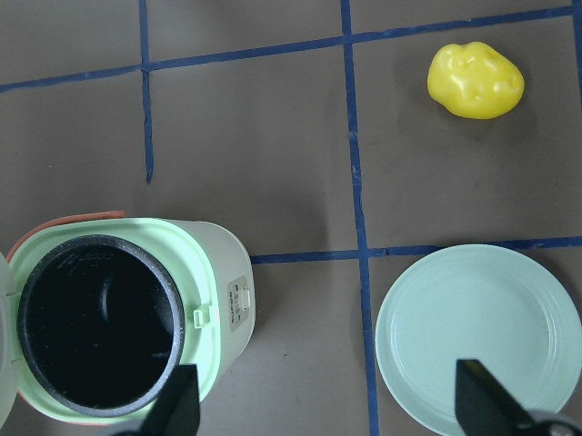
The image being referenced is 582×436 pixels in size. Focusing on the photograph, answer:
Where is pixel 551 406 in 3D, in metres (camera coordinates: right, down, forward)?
(0.256, 0.193, 0.419)

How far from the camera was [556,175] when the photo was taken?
0.435 m

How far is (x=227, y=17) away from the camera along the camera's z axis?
49.2 cm

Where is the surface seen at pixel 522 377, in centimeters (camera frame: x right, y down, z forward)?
(23.3, 16.7, 43.1)

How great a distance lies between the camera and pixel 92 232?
13.46 inches

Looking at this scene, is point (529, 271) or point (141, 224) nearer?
point (141, 224)

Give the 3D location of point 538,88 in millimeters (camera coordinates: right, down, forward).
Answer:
(253, -133, 438)

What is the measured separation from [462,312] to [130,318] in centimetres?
34.8

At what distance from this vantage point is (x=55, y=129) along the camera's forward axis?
0.525 m

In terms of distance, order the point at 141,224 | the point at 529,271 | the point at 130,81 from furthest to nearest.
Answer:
1. the point at 130,81
2. the point at 529,271
3. the point at 141,224

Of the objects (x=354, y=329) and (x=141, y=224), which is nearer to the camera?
(x=141, y=224)

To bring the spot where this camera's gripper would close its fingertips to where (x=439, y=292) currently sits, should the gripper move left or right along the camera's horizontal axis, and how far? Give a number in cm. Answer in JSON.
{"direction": "right", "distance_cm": 14.0}

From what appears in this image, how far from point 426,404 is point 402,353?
0.058 meters

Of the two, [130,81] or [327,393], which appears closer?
[327,393]

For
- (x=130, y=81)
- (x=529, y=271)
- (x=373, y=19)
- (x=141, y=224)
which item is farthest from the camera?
(x=130, y=81)

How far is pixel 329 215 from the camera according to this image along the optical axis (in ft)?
1.545

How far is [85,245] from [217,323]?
0.124 meters

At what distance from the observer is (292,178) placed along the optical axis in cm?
47.8

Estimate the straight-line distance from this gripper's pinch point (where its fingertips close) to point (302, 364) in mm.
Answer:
333

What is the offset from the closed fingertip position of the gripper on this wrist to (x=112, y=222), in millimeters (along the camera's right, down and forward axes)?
(-157, -54, 174)

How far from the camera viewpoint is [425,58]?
0.456 metres

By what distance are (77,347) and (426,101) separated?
0.427 metres

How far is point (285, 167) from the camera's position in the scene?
0.479m

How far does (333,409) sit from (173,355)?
0.234 metres

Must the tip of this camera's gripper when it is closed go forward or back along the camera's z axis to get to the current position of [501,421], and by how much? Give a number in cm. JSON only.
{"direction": "back", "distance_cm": 4.5}

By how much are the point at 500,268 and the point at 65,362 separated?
42.1 cm

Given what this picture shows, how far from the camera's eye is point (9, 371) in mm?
328
